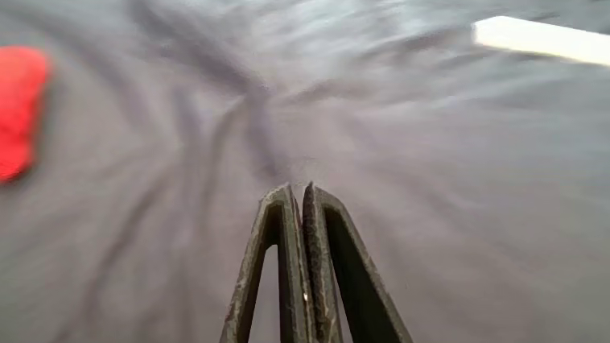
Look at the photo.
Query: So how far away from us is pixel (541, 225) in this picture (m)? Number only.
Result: 0.357
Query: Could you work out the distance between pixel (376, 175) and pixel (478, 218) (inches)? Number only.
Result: 2.9
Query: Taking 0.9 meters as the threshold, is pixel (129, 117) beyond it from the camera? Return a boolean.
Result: false
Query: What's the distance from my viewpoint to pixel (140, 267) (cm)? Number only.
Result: 30.0
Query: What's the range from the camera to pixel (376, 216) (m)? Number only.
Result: 0.345
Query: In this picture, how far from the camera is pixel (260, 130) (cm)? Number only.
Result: 39.7
